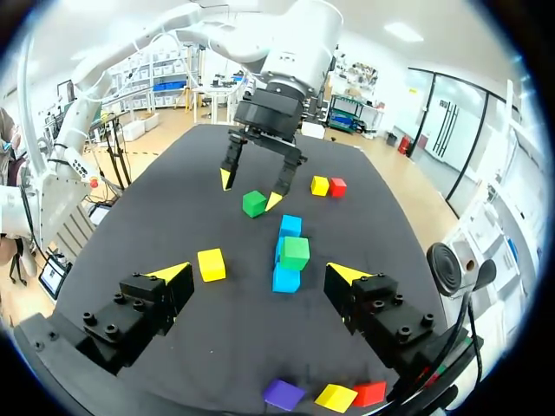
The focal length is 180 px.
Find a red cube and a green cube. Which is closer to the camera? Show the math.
Red cube: pixel (338, 186), depth ≈ 38.0 cm
Green cube: pixel (296, 253), depth ≈ 20.1 cm
Depths: 20.1 < 38.0
Closer to the camera: green cube
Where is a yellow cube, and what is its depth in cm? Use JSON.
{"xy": [211, 259], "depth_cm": 21.0}
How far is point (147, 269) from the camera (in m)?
0.209
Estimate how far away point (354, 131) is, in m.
3.703
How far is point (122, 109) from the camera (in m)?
3.356
